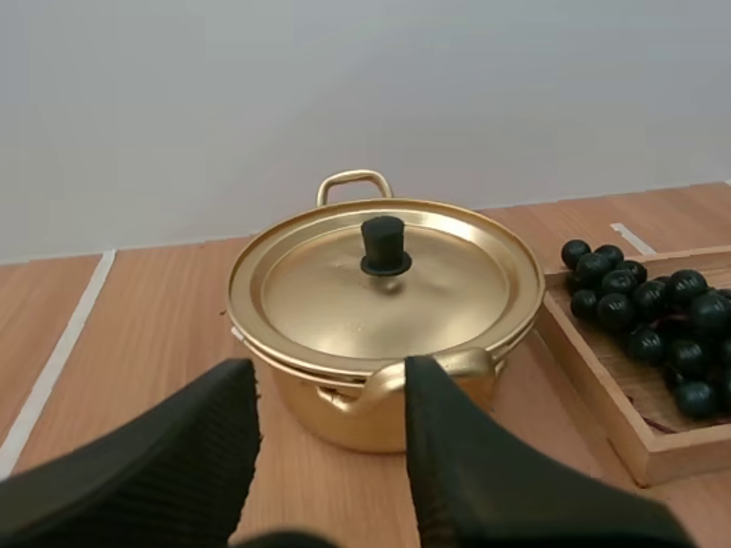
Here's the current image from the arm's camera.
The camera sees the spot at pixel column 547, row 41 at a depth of 0.44 meters.
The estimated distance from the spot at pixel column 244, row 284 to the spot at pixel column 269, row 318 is 0.03 meters.
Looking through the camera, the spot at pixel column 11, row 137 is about 0.43 meters away.
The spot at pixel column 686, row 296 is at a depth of 0.28 meters.
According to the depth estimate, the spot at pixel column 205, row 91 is 0.43 meters from the camera.
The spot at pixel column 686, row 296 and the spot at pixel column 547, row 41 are 0.26 meters apart.
